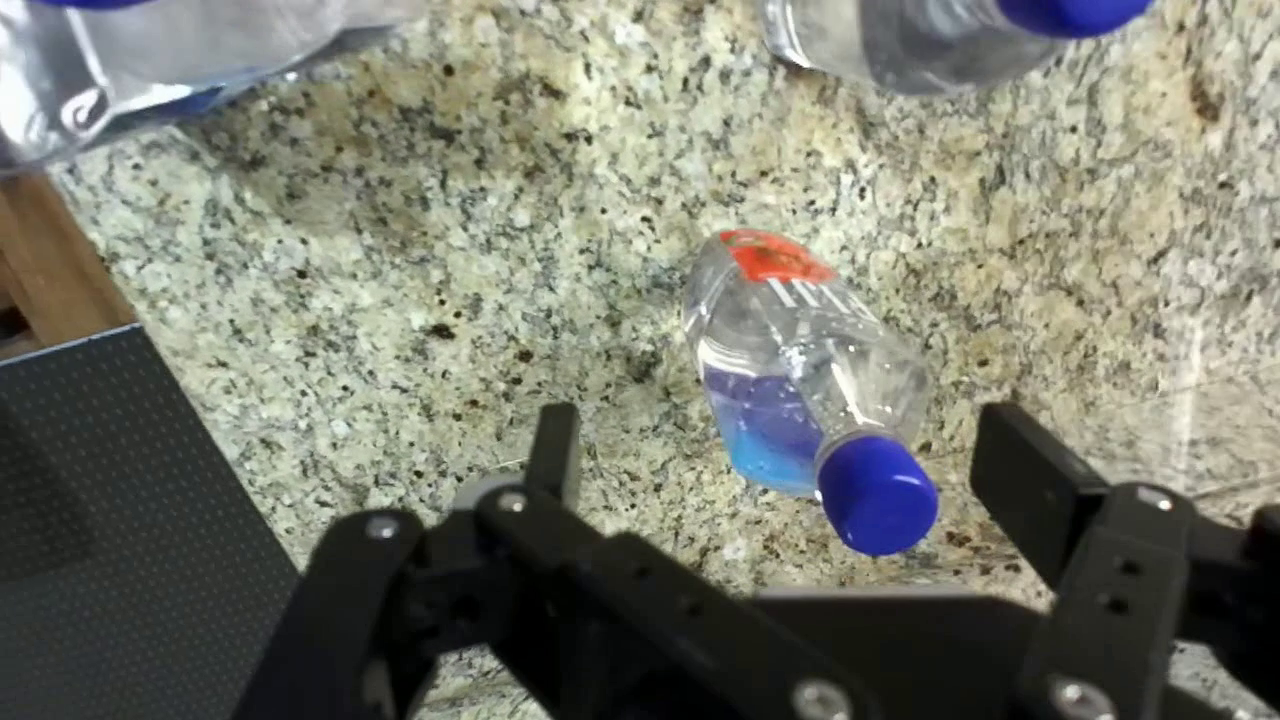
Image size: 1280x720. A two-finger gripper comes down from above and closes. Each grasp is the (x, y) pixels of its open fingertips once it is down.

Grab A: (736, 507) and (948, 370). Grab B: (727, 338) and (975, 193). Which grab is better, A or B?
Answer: A

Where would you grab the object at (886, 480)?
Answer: [[736, 509], [949, 369]]

